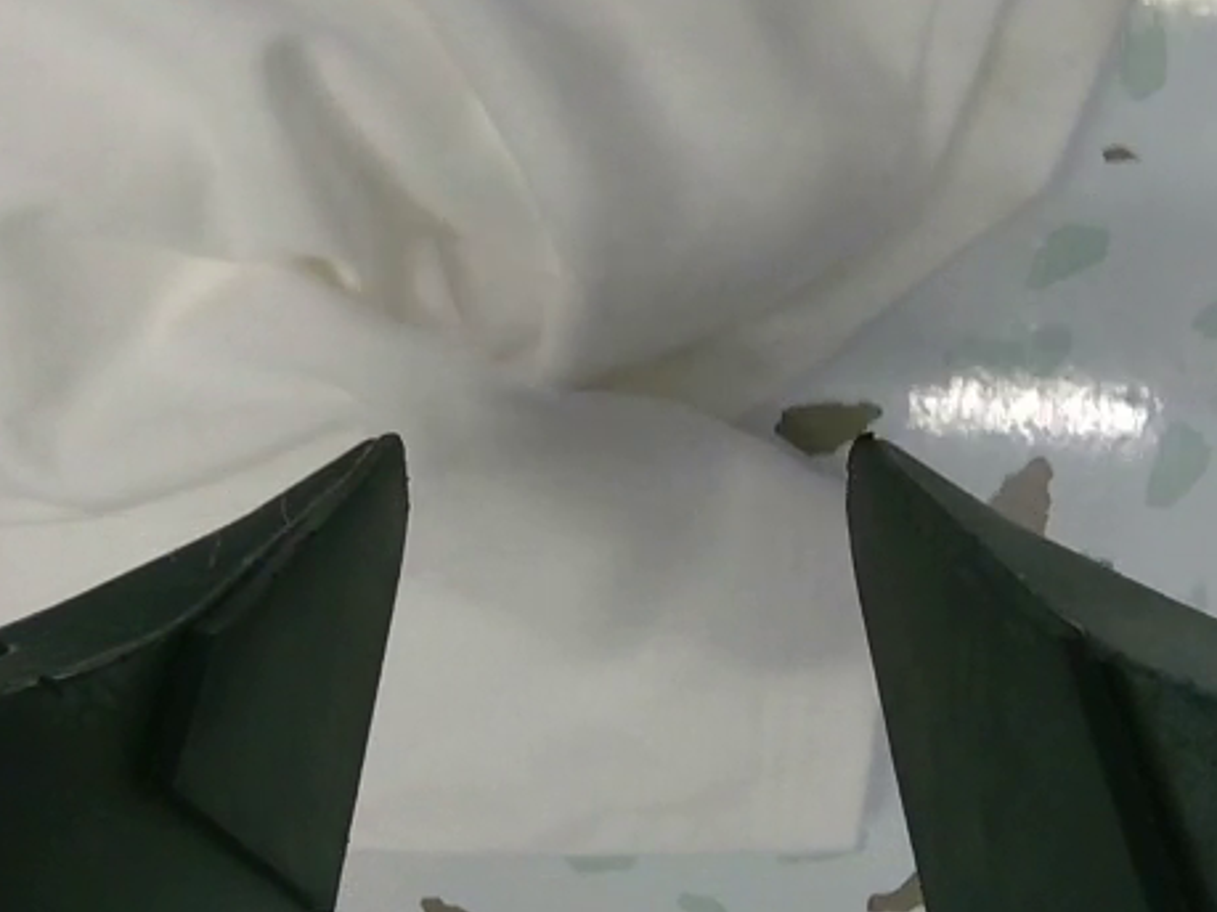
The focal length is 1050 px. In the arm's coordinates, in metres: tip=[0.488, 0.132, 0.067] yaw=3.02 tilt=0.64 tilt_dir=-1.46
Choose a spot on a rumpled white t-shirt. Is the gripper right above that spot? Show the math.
Rumpled white t-shirt: at (430, 139)
Going straight down, the gripper lands at: (671, 370)
Error right in the picture ≈ -0.038 m
Error up in the picture ≈ 0.044 m
Picture right, in the arm's axes = (cos(yaw), sin(yaw)) = (cos(3.02), sin(3.02)) = (-0.993, 0.121)
Picture up, in the arm's axes = (-sin(yaw), cos(yaw)) = (-0.121, -0.993)
Move = error right × picture right + error up × picture up = -0.038 × (-0.993, 0.121) + 0.044 × (-0.121, -0.993) = (0.032, -0.048) m
New position = tip + move = (0.488, 0.132) + (0.032, -0.048) = (0.520, 0.084) m
Distance to move = √(0.032² + (-0.048)²) = 0.058 m
Lined up (within 0.02 m)? 0.058 ≥ 0.02, so no
